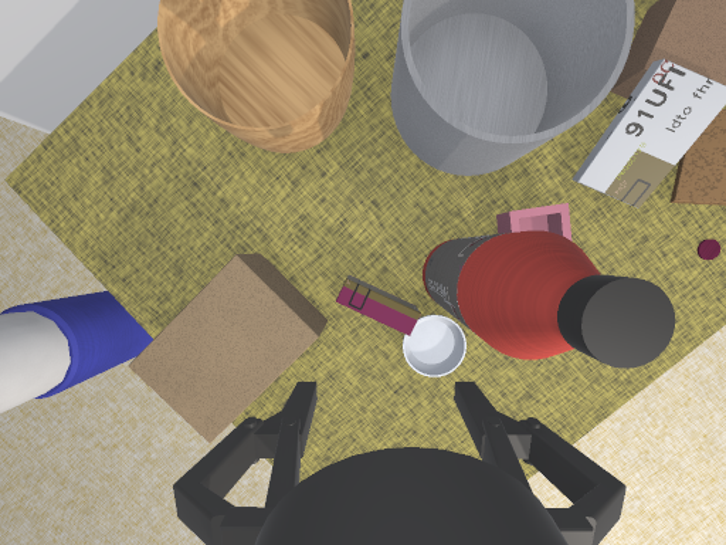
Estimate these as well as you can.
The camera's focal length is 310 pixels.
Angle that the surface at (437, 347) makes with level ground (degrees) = 0
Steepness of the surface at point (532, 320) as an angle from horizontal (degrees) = 62
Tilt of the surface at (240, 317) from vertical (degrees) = 90
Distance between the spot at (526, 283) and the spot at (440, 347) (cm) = 17.5
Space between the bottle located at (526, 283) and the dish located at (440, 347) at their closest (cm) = 0.7
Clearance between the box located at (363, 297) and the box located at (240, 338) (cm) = 2.5
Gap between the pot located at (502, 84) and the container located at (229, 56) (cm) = 3.0
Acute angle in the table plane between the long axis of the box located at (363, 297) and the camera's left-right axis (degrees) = 25
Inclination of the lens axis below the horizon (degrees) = 85
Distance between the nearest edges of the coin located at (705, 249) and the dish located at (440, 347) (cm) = 23.0
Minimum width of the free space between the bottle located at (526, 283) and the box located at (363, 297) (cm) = 1.6
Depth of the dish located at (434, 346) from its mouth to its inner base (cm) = 1.3
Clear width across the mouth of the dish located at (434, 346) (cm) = 5.4
